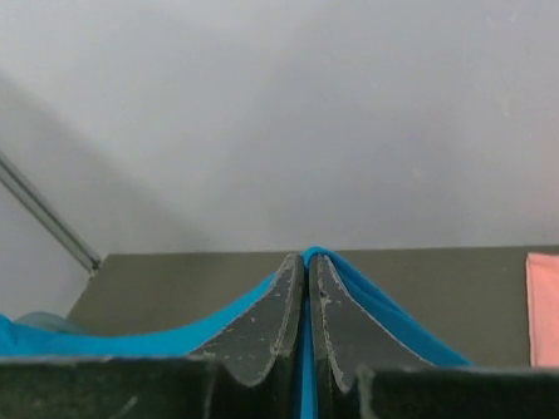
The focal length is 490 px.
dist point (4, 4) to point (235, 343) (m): 0.78
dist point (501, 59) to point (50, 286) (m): 0.98
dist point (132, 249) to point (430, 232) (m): 0.65
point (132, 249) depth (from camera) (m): 1.10
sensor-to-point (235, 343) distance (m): 0.08
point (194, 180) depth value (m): 0.87
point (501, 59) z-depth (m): 0.54
